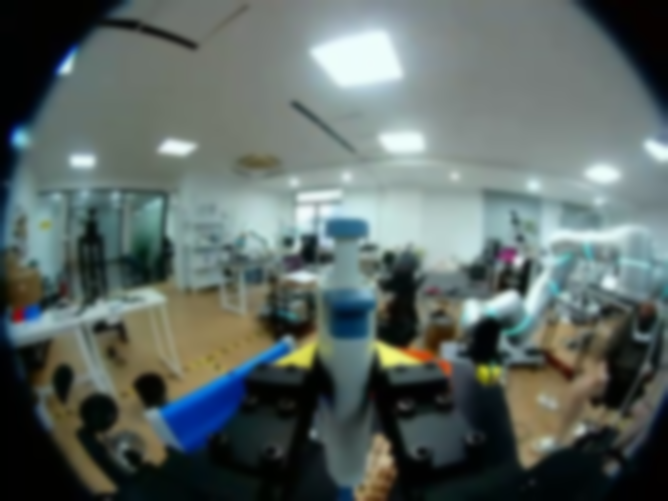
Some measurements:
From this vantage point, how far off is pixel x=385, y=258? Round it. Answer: roughly 2.8 meters
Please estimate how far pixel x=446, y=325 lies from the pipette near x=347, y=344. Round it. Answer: roughly 2.5 meters
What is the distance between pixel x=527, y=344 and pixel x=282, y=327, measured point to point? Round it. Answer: roughly 2.9 meters
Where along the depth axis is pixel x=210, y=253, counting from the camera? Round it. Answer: roughly 4.0 meters
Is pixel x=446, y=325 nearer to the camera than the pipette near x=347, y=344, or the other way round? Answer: the pipette near x=347, y=344
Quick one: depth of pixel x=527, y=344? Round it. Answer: roughly 1.8 meters
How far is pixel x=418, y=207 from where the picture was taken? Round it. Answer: roughly 5.0 meters
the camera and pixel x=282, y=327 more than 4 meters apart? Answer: no
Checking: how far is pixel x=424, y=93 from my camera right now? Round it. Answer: roughly 1.6 meters
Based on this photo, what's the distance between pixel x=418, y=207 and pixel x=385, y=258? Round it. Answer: roughly 2.8 meters
